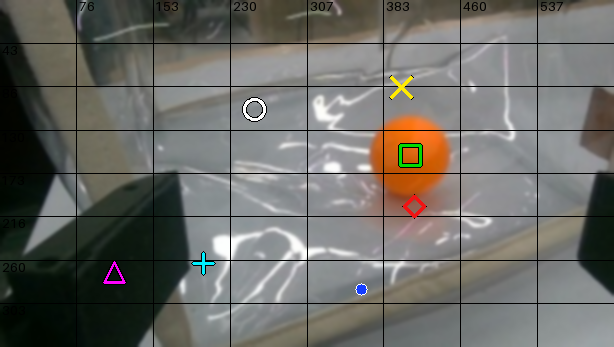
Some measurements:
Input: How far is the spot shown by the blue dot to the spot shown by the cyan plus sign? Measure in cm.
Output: 7.1
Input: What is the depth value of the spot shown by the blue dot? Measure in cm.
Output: 16.6
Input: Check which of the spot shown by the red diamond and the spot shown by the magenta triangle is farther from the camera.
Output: spot shown by the red diamond
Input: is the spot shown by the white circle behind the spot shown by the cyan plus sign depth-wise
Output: Yes
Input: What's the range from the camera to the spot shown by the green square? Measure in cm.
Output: 19.5
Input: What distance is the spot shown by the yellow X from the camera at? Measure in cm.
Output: 33.7
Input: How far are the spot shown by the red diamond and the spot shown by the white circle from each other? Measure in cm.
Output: 16.5
